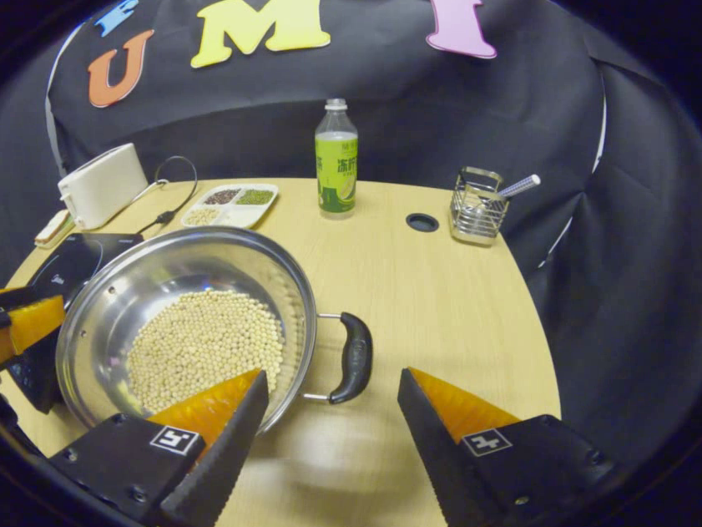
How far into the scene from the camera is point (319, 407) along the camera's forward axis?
211mm

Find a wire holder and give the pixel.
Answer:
(477, 208)

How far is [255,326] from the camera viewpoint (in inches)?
9.97

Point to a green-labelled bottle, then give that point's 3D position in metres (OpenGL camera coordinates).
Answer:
[336,169], at (-0.019, 0.157, -0.371)

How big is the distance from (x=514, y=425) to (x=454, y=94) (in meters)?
0.68

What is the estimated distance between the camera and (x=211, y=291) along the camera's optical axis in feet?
0.93

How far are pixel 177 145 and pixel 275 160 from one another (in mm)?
293

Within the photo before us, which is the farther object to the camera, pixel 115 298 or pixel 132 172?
pixel 132 172

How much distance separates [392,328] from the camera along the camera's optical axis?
0.28 metres

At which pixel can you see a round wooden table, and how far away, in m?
(446, 315), 0.299 m

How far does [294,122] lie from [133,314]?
0.55 meters

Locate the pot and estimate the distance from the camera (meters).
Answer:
[189, 315], 0.258 meters

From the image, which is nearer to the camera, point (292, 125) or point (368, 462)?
point (368, 462)

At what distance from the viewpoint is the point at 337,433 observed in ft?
0.63

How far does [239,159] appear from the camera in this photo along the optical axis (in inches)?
23.23

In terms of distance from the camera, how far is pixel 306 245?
15.15 inches

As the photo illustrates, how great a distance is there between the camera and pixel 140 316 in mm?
240

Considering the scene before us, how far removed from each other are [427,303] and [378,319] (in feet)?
0.22

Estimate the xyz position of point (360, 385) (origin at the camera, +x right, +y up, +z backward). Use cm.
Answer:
(0.7, -9.0, -15.6)

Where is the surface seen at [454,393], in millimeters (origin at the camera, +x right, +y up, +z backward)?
(51, -70, -107)

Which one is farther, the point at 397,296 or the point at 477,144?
the point at 477,144
